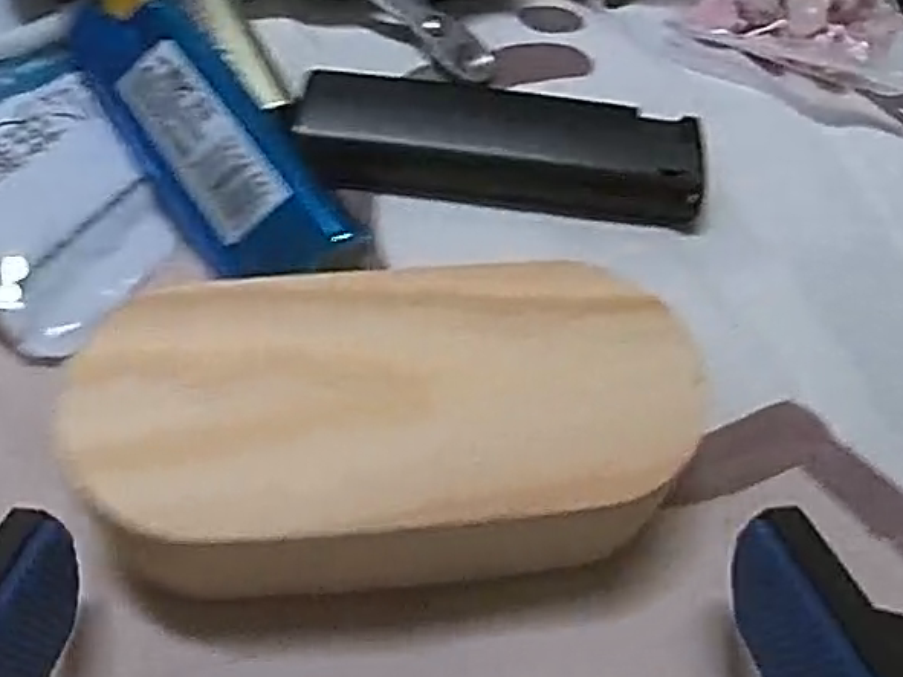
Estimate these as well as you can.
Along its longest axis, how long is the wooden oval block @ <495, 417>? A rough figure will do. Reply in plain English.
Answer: Roughly 8 cm.
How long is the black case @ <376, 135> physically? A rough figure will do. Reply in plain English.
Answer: close to 8 cm
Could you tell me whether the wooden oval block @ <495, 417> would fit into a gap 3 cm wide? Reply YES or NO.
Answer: NO
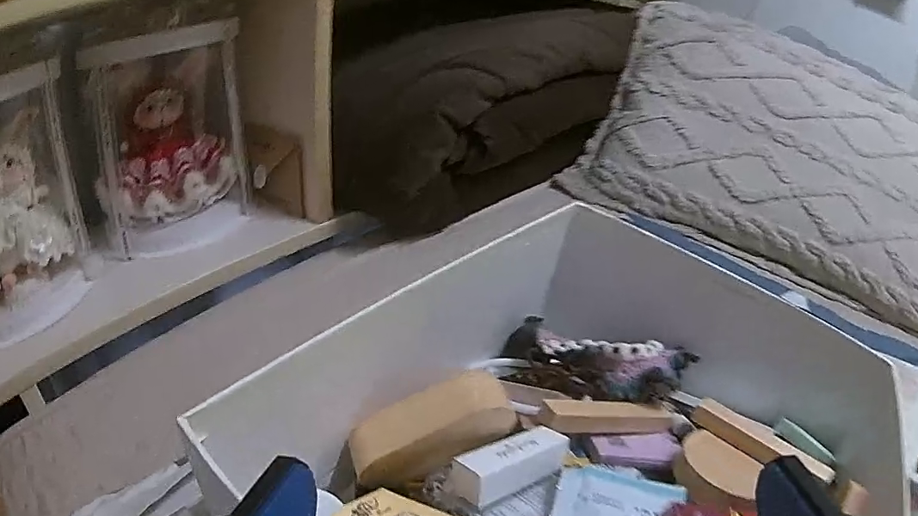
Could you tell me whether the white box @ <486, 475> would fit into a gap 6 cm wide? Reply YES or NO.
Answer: YES
